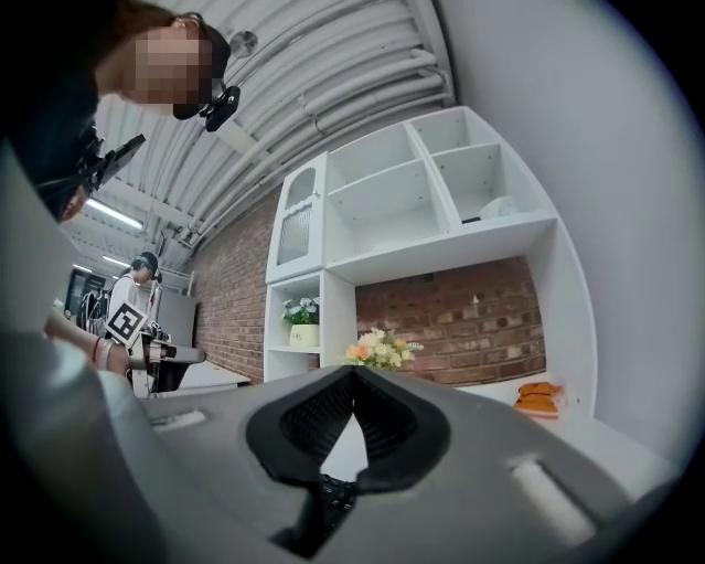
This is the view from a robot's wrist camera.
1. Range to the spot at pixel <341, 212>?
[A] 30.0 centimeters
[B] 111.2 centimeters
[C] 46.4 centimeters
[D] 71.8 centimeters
D
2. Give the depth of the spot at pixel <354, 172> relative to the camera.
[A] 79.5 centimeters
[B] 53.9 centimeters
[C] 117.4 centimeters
A
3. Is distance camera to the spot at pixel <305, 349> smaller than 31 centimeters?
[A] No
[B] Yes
A
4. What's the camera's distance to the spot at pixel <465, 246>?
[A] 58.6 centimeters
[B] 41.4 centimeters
B
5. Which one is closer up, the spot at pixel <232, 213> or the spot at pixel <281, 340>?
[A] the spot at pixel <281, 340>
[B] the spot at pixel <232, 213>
A
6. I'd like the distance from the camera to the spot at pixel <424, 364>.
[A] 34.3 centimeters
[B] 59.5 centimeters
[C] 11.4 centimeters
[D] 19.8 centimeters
B
